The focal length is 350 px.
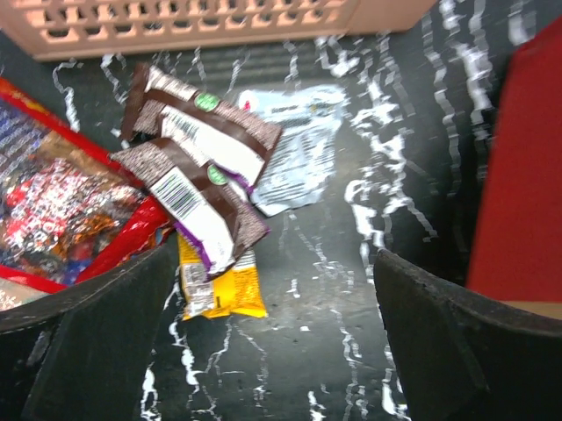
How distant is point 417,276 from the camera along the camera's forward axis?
10.7cm

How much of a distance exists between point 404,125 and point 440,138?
0.118 feet

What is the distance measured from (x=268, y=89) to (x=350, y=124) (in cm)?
7.7

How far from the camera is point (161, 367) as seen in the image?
0.267 meters

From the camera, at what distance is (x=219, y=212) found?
24.2cm

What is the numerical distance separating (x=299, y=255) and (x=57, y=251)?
6.79 inches

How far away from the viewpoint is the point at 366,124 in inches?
11.77

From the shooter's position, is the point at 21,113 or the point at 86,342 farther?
the point at 21,113

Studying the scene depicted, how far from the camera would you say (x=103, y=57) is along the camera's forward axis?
0.890ft

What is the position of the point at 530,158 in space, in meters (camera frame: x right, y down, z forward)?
(0.167, -0.036, 0.222)

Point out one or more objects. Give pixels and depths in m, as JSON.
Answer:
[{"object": "table", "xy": [335, 368], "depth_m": 0.286}]

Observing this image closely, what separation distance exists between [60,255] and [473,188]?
33.4 centimetres

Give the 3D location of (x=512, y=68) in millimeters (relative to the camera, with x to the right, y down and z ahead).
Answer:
(215, -130, 307)

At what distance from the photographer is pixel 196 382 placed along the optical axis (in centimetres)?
27.1

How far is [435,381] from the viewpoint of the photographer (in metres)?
0.091

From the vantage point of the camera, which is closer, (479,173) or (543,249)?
(543,249)

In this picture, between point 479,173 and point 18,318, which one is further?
point 479,173

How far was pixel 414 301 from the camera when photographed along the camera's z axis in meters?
0.105
